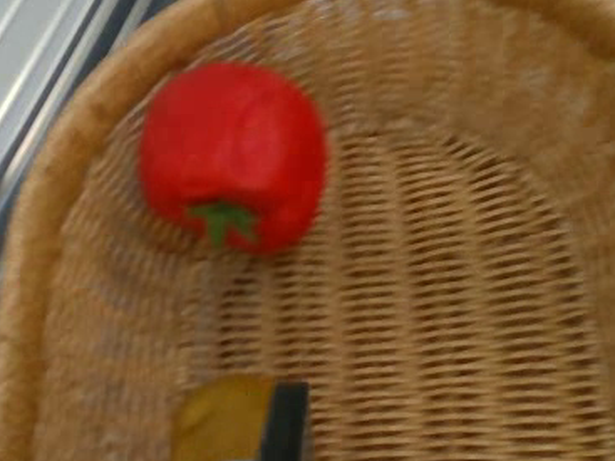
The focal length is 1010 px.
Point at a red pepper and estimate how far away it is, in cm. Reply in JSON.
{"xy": [232, 141], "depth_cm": 38.1}
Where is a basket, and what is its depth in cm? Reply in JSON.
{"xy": [518, 302], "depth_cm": 39.9}
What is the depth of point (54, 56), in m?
0.540
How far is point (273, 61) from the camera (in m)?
0.437
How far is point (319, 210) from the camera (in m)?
0.434
